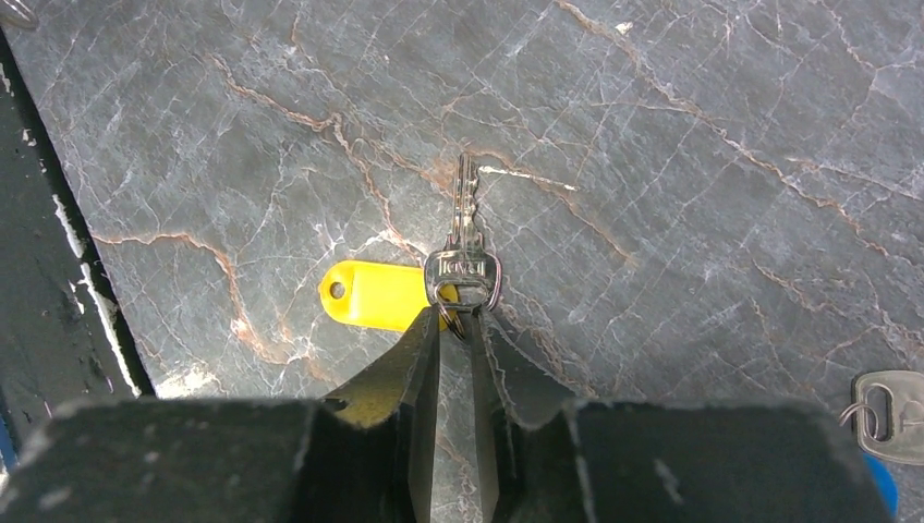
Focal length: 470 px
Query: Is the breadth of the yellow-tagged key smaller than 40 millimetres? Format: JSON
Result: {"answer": true}
